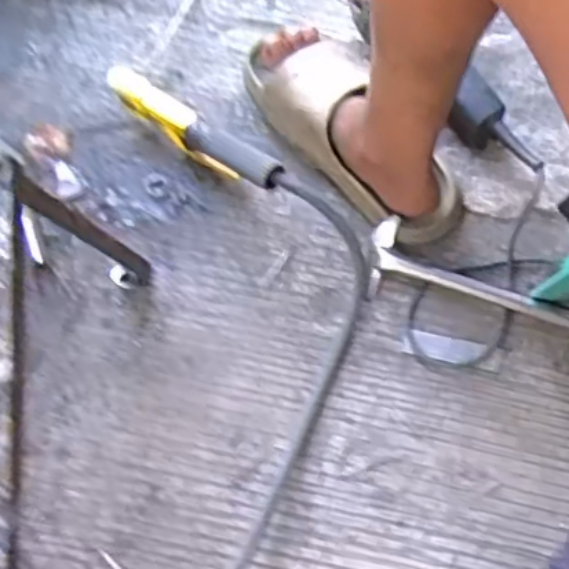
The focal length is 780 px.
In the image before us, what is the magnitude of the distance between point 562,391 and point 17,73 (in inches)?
28.33

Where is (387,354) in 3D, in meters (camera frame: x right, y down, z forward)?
(0.109, 0.073, 0.815)

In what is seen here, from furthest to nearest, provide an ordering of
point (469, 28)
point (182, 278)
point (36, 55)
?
point (36, 55), point (182, 278), point (469, 28)

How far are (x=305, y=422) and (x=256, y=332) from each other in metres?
0.11

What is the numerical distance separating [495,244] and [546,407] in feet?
0.58

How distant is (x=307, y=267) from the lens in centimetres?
85.4

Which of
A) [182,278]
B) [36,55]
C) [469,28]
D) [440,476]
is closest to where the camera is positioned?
[469,28]

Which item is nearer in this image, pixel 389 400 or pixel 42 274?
pixel 389 400

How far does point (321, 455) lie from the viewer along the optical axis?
2.634 ft

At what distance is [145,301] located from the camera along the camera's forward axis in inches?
34.31

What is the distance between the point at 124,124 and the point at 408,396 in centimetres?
44.6

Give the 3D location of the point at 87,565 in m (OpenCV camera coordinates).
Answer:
(-0.187, 0.271, 0.810)

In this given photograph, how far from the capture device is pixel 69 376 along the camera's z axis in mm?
864

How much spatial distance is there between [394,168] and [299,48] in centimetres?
18.6

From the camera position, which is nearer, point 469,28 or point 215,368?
point 469,28

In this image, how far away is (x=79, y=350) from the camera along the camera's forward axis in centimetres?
87.0

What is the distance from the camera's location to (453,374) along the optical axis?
801mm

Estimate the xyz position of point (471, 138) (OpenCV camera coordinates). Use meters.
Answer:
(0.206, -0.161, 0.837)

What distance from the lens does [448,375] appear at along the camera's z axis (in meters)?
0.80

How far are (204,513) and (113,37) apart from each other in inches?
21.75

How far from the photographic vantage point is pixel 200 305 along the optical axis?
85.9 centimetres

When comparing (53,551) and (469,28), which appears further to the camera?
(53,551)

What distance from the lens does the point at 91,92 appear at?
93.6 cm
